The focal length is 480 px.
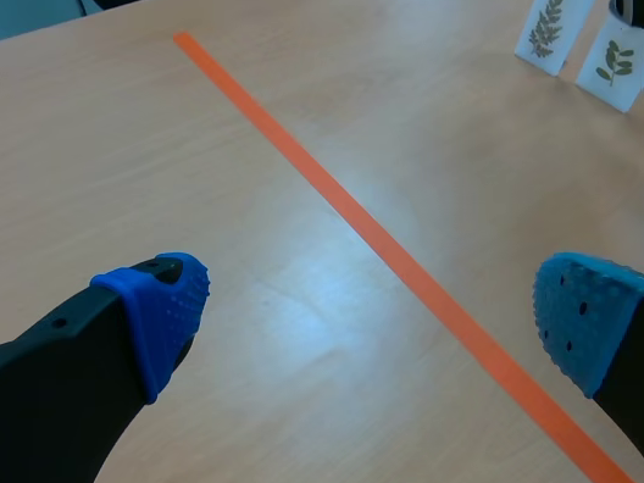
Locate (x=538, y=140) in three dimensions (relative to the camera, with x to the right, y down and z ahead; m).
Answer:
(0.199, -0.093, 0.437)

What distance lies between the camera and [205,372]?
0.305 metres

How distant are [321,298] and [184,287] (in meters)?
0.234

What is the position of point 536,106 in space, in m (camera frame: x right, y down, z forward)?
(0.210, -0.132, 0.467)

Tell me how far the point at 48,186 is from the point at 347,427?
1.014 ft

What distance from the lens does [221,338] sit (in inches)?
12.54

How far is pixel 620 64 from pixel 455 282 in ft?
0.966

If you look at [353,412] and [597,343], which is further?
[353,412]

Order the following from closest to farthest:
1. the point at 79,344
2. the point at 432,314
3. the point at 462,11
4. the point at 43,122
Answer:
the point at 79,344 → the point at 432,314 → the point at 43,122 → the point at 462,11

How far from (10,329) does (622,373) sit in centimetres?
35.6

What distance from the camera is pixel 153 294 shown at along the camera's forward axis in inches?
3.79

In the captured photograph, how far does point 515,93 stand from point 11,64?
512mm

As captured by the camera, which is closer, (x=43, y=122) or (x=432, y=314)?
(x=432, y=314)

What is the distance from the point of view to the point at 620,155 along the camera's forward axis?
1.407 ft

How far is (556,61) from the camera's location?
1.620ft

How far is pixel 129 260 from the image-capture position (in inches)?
13.98

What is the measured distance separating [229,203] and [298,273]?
0.287ft

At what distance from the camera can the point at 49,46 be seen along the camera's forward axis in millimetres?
515

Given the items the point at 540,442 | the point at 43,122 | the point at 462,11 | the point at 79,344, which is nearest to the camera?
the point at 79,344

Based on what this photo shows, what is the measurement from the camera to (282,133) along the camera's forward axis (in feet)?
1.431

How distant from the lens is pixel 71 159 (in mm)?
416

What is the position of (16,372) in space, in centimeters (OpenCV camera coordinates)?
(-4.4, 1.9, 6.9)

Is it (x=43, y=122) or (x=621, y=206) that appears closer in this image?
(x=621, y=206)
